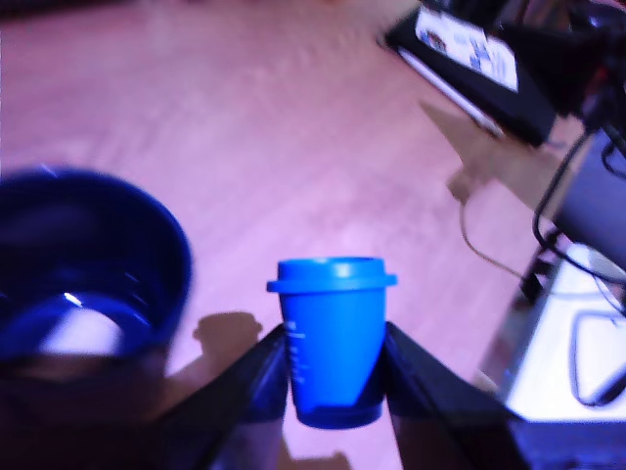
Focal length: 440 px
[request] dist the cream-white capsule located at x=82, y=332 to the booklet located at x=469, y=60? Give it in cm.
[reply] 49.2 cm.
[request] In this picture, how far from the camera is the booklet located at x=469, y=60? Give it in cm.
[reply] 51.3 cm.
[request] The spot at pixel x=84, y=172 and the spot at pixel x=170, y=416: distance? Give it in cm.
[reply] 11.9 cm.
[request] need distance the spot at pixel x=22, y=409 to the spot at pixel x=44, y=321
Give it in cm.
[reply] 8.1 cm.
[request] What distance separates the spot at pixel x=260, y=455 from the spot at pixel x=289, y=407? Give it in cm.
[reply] 15.5 cm.
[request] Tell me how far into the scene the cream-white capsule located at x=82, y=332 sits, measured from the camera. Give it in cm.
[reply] 19.1 cm.
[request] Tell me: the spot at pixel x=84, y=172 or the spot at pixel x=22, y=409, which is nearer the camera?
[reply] The spot at pixel x=22, y=409.
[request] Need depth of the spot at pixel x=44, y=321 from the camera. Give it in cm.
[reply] 20.9 cm.
